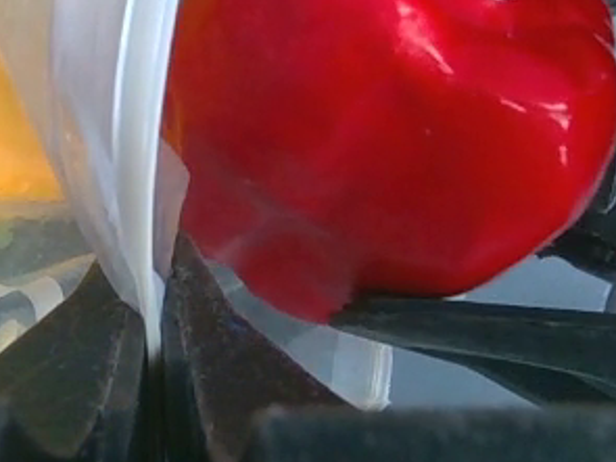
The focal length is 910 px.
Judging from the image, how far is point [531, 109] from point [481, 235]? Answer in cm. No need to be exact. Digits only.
2
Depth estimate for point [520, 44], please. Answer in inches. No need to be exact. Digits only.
5
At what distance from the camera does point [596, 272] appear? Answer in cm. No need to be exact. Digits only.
50
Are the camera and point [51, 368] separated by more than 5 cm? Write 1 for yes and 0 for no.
1
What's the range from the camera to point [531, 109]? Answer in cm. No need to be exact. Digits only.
13
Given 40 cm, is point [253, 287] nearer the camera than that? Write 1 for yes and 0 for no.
1
